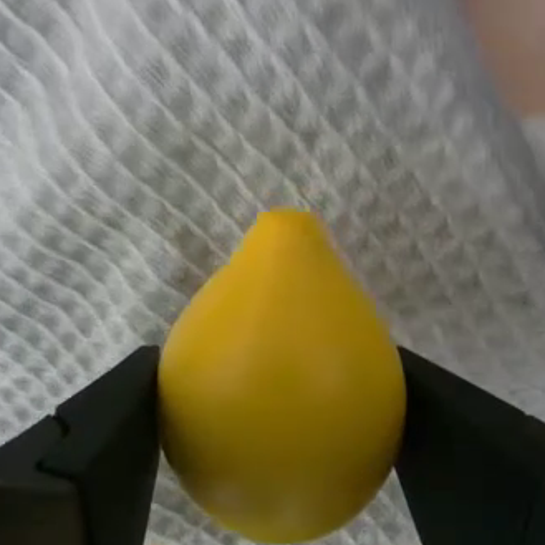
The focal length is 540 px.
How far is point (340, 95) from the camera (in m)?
0.097
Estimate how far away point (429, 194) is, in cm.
10.5
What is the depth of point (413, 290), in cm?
11.7
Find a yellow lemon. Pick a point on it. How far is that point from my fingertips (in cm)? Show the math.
Where the fingertips would meet: at (270, 371), depth ≈ 11.0 cm
Yellow lemon: at (280, 378), depth ≈ 8.3 cm
Forward = object depth - fingertip depth = 8.3 - 11.0 = -2.7 cm
Right of the fingertips ≈ -0.1 cm
Down from the fingertips ≈ -0.4 cm
Total distance = √(forward² + right² + down²) = √((-2.7)² + (-0.1)² + (-0.4)²) = 2.7 cm
